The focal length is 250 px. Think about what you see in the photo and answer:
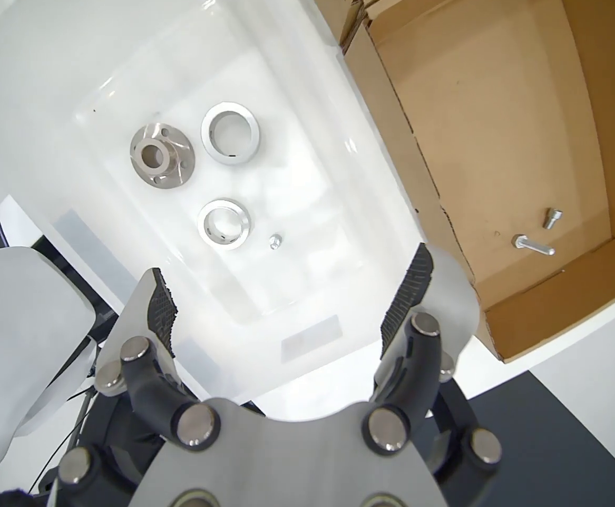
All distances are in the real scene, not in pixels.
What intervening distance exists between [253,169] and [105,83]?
0.468 feet

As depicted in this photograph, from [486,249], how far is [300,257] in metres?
0.202

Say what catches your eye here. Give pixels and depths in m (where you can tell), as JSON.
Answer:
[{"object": "tray", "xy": [296, 159], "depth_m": 0.233}, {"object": "small screw", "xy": [274, 241], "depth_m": 0.256}, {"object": "ring", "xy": [223, 224]}]

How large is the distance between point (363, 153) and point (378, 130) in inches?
0.90

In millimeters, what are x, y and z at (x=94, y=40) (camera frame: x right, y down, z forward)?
(-177, -178, 187)

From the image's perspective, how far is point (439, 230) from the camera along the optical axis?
22.2 cm

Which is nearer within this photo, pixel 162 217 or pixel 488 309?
pixel 162 217

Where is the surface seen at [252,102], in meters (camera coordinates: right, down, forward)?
(-0.049, -0.130, 0.214)

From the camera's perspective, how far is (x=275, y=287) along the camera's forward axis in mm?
279

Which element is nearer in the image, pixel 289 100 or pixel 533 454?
pixel 289 100

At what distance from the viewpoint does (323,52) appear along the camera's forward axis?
0.672ft

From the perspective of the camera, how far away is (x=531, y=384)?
81.9cm

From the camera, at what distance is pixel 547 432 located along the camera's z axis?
68.8 cm

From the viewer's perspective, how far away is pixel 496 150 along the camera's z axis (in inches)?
9.43

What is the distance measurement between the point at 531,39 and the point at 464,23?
0.221 ft

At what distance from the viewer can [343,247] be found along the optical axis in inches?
10.52

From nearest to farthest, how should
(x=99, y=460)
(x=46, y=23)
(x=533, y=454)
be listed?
(x=99, y=460) → (x=46, y=23) → (x=533, y=454)

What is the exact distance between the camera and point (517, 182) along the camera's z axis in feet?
0.824
